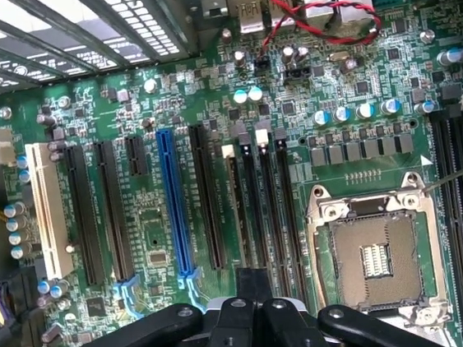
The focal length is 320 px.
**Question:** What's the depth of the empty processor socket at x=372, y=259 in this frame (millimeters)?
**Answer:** Approx. 198 millimeters

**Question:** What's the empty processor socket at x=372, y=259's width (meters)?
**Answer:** Approx. 0.049 meters

